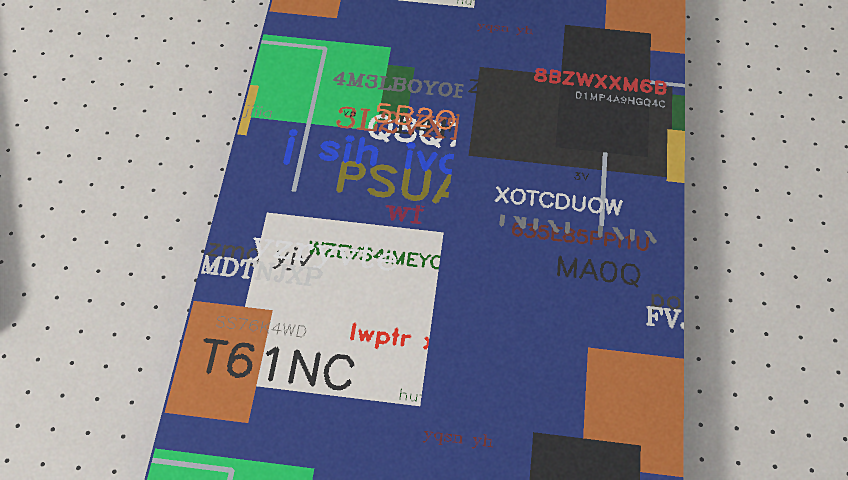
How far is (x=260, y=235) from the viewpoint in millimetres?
297

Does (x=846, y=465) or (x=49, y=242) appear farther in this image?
(x=49, y=242)

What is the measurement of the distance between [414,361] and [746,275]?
0.335ft

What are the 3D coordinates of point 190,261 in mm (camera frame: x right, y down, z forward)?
(-68, 6, 304)

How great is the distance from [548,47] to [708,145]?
0.06 metres

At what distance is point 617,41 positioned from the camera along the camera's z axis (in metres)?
0.33

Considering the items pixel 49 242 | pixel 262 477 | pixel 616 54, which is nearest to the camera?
pixel 262 477

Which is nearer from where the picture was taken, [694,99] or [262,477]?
[262,477]

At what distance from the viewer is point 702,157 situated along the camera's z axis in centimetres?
32.3

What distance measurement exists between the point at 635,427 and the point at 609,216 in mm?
64

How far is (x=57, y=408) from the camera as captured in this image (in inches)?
11.07

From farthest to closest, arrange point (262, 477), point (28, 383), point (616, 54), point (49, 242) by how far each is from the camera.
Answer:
point (616, 54), point (49, 242), point (28, 383), point (262, 477)

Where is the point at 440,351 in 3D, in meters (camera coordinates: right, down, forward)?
(0.004, 0.030, 0.279)

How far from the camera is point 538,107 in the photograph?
319 mm

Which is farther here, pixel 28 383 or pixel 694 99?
pixel 694 99

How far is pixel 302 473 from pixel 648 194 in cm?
12.8

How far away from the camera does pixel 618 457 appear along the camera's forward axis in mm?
265

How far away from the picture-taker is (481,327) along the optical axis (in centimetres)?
28.3

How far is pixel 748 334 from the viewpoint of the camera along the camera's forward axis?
29.3 centimetres

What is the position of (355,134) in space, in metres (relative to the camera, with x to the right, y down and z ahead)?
(-0.021, -0.032, 0.314)

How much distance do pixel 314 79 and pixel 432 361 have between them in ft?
0.33

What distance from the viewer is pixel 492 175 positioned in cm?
30.7

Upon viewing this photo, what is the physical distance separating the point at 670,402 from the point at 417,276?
0.08 meters
